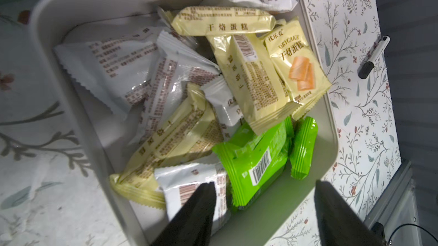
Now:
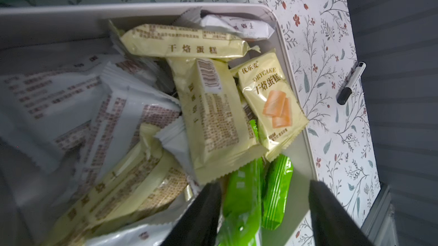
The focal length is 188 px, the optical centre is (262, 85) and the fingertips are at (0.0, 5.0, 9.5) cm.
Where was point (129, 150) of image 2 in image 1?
[180, 104]
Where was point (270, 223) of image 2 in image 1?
[298, 174]
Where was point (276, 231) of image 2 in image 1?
[302, 182]
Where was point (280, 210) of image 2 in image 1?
[307, 164]
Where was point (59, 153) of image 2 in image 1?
[127, 106]
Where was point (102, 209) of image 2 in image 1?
[164, 147]
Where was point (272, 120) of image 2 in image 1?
[297, 84]
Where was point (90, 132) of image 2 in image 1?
[151, 89]
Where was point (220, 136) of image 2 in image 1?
[263, 97]
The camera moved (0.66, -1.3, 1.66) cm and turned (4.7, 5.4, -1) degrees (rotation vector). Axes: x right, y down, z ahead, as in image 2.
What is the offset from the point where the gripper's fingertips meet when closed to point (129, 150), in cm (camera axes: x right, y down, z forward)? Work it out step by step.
Match in image 1: (180, 104)
Lens distortion: small, but non-square pixels can throw off triangulation
Estimated depth ≈ 11.0 cm
Right of the camera ≈ -7.8 cm
Down from the camera ≈ 3.6 cm
From the fingertips = (right, down, depth) − fingertips = (-7.8, 3.6, 11.0) − (0.0, 5.0, 9.5) = (-7.8, -1.4, 1.5) cm
Would the fingertips close on that exact spot? no
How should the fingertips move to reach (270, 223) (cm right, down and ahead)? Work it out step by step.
Match in image 1: (298, 174)
Lens distortion: small
Corrected for the turn = (298, 174) rotated by (-4.7, -5.4, 1) degrees = (279, 193)
Parallax in y = 193 − 223 = -30 px
Pixels from centre = 193 − 85 = 108 px
Depth = (focal length × move down − pixels from centre × move ahead) ÷ parallax = (188 × (-1.3) − 108 × 1.66) ÷ (-30) = (-244.4 − 179.28) ÷ (-30) = -423.68 ÷ (-30) = 14.1 cm
Right of the camera ≈ 0.6 cm
Down from the camera ≈ 9.7 cm
From the fingertips = (right, down, depth) − fingertips = (0.6, 9.7, 14.1) − (0.0, 5.0, 9.5) = (0.6, 4.7, 4.6) cm
Would the fingertips close on that exact spot? no
